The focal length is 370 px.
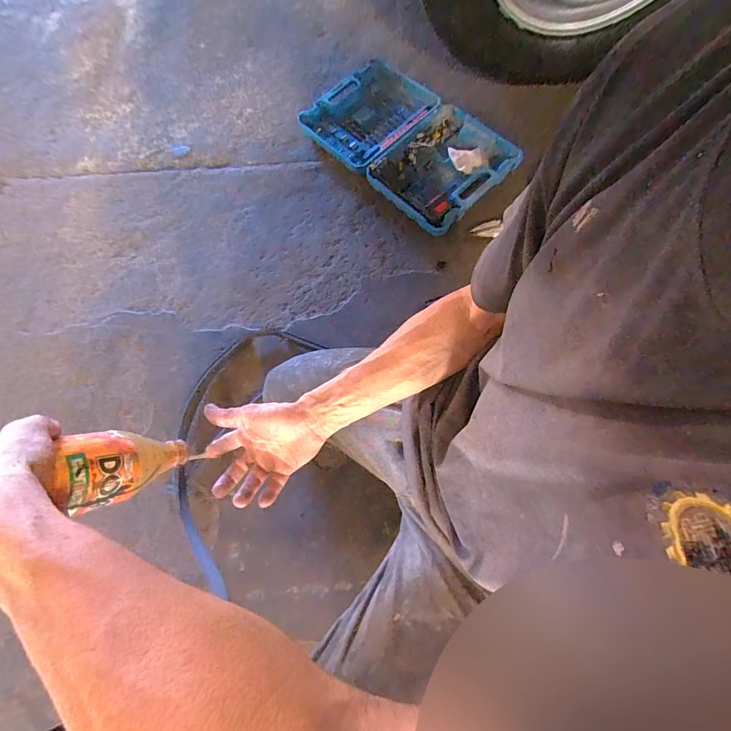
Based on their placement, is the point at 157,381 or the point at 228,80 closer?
the point at 157,381

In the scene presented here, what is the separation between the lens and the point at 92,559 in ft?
0.584

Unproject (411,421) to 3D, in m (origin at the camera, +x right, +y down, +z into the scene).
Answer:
(0.057, 0.069, 0.460)

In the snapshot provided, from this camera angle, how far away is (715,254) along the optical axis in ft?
0.521

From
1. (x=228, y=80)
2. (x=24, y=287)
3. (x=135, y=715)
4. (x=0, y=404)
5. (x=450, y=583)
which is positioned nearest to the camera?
(x=135, y=715)

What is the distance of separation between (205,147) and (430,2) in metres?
0.608

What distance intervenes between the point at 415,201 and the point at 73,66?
1.026 m

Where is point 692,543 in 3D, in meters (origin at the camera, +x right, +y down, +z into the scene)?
(0.147, 0.080, 0.169)

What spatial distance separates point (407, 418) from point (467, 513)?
136 mm

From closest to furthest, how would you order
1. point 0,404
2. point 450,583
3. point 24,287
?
point 450,583, point 0,404, point 24,287

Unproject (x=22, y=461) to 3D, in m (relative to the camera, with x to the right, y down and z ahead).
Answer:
(-0.203, 0.057, 0.221)

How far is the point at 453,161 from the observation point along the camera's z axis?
0.821m

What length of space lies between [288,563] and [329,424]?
387 millimetres

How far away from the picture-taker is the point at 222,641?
0.159m

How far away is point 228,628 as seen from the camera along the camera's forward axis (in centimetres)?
16.5

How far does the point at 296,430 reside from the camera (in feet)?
1.357

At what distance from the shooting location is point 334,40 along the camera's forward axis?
1.012 metres

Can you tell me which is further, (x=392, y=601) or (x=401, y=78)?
(x=401, y=78)

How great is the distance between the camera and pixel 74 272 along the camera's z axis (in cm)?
86.1

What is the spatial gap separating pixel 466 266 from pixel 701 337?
0.651 m

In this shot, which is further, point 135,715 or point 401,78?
point 401,78

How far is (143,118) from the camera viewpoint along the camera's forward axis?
95.8 cm

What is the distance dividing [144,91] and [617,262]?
4.124 feet
